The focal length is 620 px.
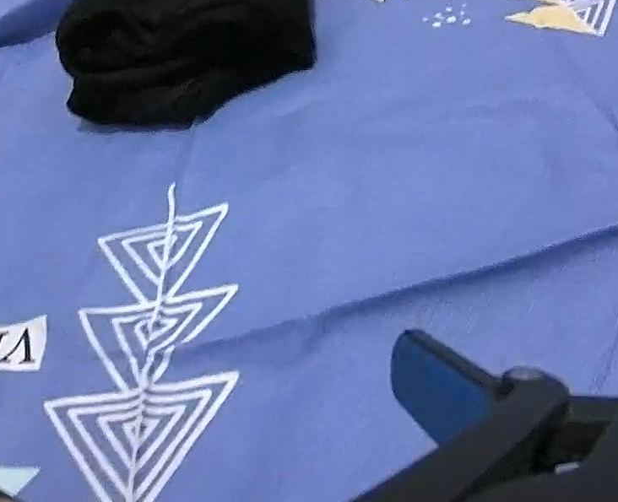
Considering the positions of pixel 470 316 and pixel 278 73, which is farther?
pixel 278 73

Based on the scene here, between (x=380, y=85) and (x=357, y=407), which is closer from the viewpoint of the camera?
(x=357, y=407)

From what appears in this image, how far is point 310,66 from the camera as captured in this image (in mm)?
428

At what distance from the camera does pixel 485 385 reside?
0.097 metres

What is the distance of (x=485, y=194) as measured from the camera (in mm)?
305

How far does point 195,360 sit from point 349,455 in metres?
0.091

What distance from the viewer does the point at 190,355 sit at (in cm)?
29.1

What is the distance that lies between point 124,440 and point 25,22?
52.6 centimetres

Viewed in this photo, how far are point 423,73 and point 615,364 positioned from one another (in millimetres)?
234

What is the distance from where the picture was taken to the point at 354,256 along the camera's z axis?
0.303m

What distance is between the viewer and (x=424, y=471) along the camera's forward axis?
0.230ft

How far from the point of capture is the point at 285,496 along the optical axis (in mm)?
230

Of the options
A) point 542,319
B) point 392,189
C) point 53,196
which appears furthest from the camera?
point 53,196

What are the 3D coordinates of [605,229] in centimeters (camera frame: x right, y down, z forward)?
(13.6, -0.6, 26.5)

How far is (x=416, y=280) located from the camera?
28.2 cm

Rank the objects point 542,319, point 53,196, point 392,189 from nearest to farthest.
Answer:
point 542,319 < point 392,189 < point 53,196

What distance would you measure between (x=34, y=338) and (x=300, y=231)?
158 mm

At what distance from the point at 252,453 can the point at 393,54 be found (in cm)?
28.1

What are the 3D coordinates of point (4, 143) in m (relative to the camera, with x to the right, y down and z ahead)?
(-0.255, -0.090, 0.484)

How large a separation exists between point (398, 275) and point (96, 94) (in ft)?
0.833

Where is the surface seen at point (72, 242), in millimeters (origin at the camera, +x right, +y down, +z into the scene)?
(-147, -4, 376)

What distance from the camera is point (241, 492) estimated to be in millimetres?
236
